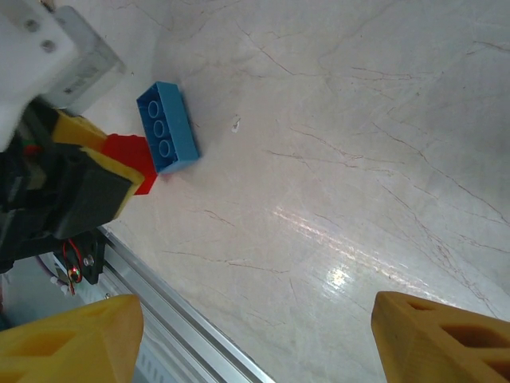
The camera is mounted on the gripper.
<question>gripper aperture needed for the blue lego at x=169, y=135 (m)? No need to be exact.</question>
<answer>0.04 meters</answer>
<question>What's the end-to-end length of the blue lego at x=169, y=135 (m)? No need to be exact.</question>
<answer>0.07 meters</answer>
